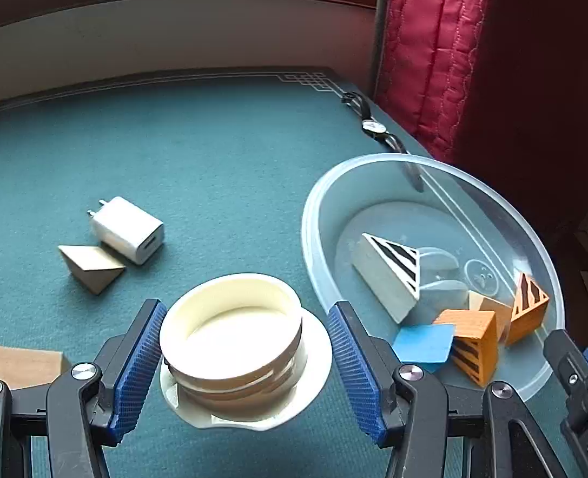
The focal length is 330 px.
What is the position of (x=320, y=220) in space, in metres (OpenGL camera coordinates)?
(0.018, 0.012, -0.222)

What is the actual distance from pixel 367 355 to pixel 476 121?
356 mm

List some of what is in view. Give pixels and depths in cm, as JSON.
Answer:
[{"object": "cream tape roll", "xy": [240, 351], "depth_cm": 10.5}, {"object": "green desk", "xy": [224, 156], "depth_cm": 29.8}]

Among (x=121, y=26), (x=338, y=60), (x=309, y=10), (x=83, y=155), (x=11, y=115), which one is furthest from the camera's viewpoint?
(x=338, y=60)

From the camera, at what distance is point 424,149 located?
1.226 ft

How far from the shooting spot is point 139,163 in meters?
0.271

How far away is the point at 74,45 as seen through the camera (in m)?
0.323

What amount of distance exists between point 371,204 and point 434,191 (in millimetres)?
86

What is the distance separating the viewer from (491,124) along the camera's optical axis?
341 mm

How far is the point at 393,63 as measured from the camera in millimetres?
405

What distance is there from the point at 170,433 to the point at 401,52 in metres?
0.472

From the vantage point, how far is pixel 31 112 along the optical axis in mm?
303

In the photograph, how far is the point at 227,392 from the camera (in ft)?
0.296

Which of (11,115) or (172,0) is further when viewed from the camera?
(172,0)

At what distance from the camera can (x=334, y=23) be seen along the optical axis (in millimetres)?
455

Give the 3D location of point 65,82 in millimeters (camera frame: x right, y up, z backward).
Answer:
(-319, 223, -354)

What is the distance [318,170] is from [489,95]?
0.756 feet

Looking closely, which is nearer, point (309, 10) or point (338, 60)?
point (309, 10)
